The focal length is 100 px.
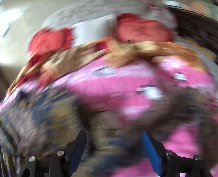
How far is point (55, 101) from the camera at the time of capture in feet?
0.635

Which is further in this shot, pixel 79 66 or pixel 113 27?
pixel 113 27

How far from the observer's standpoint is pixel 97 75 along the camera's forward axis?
0.250m

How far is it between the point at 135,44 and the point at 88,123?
0.335 m

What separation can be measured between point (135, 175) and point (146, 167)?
2.4 centimetres

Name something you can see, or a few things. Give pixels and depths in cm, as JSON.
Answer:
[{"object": "pink blanket", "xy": [112, 90], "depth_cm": 21.6}, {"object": "garment", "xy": [32, 120], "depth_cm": 18.3}]

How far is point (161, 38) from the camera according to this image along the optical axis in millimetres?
562

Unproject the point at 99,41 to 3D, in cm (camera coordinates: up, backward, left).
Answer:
(18.6, -37.5, 3.8)

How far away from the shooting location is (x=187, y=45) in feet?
1.862

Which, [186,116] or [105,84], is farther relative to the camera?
[105,84]

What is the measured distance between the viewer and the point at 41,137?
0.525ft

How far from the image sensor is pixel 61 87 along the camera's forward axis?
22.6 cm

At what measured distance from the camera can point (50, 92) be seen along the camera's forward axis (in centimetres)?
21.8

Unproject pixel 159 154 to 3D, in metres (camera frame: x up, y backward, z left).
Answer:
(-0.047, -0.058, -0.038)

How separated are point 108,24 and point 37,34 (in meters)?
0.595

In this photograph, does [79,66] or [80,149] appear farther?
[79,66]

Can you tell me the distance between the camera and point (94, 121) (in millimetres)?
168

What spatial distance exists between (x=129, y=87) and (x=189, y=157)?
18.6cm
